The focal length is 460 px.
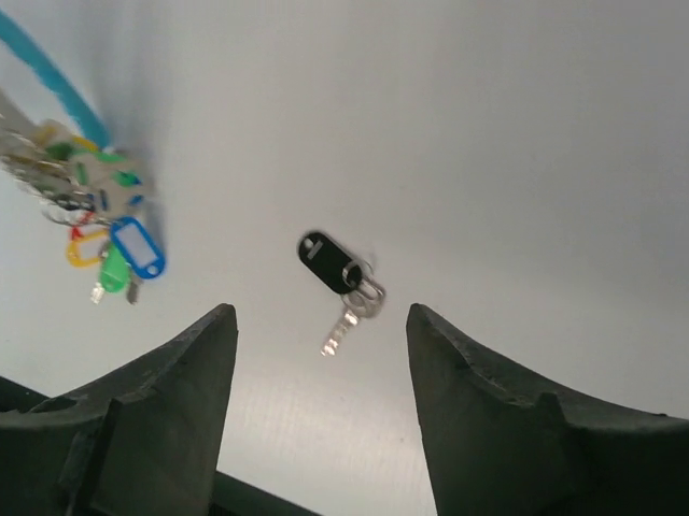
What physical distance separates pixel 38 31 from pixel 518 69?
1.298 ft

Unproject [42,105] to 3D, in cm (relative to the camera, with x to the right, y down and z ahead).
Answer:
(-25.7, -13.0, 38.1)

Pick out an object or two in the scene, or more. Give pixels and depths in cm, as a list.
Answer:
- bench (566, 161): 24.0 cm
- black key (331, 261): 27.9 cm

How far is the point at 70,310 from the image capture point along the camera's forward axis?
1.167ft

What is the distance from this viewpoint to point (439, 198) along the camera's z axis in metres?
0.261

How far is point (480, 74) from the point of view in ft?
0.843

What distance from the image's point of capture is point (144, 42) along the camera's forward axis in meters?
0.344

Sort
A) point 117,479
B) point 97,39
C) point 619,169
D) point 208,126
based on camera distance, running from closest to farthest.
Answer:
point 117,479
point 619,169
point 208,126
point 97,39

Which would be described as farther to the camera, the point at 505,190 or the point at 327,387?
the point at 327,387

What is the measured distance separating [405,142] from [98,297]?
10.02 inches

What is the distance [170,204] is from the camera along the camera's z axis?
0.326m

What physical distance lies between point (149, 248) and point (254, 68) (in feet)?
0.473

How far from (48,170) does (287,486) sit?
0.788ft

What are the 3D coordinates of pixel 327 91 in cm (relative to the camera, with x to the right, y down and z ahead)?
(-1.1, -10.4, 28.9)

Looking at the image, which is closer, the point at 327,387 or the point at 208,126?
the point at 327,387

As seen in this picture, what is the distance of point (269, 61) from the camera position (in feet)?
0.999

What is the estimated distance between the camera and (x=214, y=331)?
11.5 centimetres

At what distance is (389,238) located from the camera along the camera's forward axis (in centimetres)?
27.0
